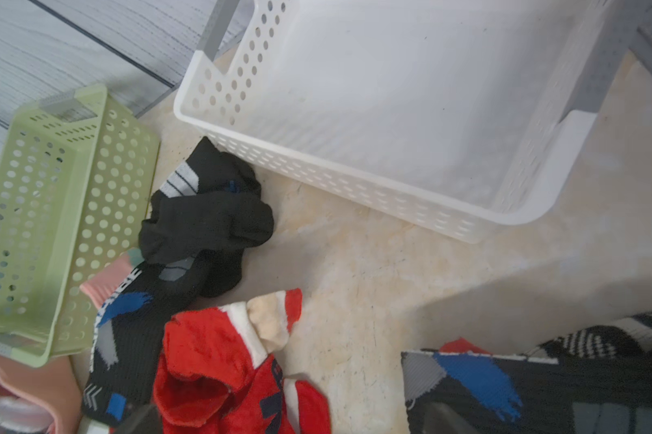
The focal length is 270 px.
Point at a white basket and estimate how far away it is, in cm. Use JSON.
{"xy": [426, 105], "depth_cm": 24.9}
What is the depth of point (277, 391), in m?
0.23
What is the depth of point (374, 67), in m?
0.28
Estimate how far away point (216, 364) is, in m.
0.22
